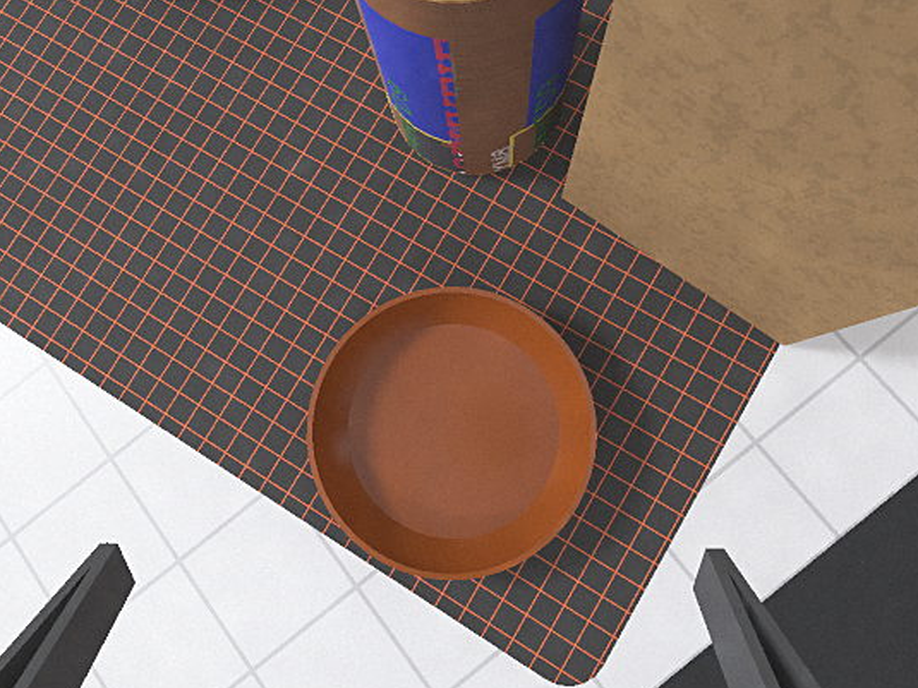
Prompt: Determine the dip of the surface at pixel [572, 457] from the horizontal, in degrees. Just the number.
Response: 55

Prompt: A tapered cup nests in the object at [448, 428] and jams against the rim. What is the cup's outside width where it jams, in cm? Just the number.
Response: 10

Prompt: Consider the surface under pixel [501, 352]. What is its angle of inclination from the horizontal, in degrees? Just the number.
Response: 0

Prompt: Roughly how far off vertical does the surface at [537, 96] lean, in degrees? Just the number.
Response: 0

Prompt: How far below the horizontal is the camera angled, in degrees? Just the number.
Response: 81

